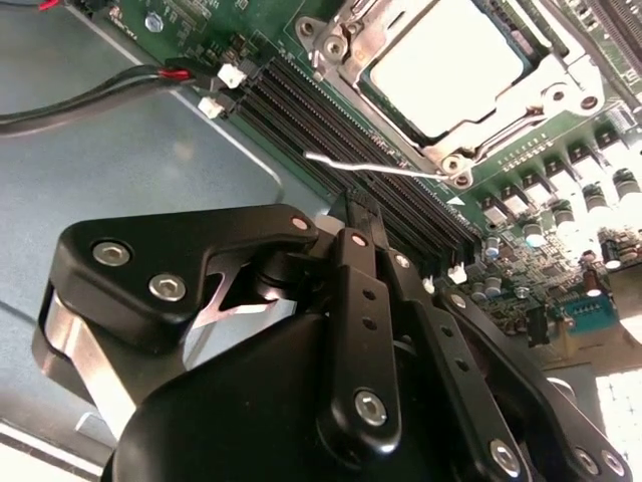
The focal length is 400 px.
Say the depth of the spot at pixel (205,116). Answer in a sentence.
It's roughly 0.191 meters from the lens.
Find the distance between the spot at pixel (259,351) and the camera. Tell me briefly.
About 0.074 meters from the camera.
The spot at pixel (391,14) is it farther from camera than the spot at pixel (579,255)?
No
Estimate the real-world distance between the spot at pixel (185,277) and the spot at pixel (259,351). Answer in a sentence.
I'd say 0.021 meters.
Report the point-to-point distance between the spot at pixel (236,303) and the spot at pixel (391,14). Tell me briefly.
Looks like 0.110 meters.
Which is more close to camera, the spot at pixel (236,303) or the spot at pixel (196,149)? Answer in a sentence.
The spot at pixel (236,303) is nearer the lens.
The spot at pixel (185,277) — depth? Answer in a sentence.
That's 0.078 meters.
